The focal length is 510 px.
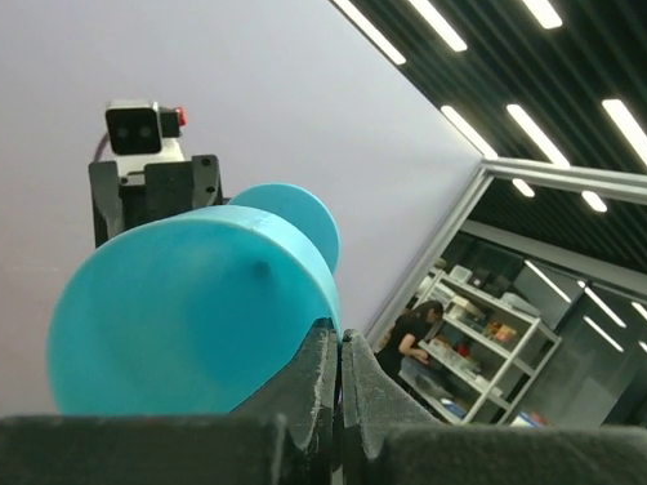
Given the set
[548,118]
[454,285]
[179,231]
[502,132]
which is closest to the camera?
[179,231]

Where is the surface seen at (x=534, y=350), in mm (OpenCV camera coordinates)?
(1878, 958, 4360)

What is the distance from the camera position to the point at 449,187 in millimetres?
1012

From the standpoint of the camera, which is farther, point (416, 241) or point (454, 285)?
point (454, 285)

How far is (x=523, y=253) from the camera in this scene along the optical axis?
496.1 cm

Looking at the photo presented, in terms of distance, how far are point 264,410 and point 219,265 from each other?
0.287ft

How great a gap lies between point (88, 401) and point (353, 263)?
33.07 inches

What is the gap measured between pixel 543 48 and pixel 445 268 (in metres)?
3.202

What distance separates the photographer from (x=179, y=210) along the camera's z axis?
1.374ft

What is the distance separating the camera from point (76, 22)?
720mm

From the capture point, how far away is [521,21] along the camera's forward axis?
251.4 cm

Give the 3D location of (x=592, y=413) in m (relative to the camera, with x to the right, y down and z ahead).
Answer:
(2.205, 1.399, 3.950)

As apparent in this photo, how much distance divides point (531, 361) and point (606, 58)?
9.401ft

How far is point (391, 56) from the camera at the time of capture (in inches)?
152.22

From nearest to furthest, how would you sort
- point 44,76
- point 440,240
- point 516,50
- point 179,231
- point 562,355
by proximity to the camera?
point 179,231 → point 44,76 → point 440,240 → point 516,50 → point 562,355

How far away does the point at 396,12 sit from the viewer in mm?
3292

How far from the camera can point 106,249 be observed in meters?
0.137

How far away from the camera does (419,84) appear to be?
3979 mm

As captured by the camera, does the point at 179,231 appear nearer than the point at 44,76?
Yes

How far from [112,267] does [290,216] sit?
15.3 cm

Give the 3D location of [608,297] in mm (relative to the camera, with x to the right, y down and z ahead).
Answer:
(2544, 486, 4347)

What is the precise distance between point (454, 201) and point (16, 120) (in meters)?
0.764
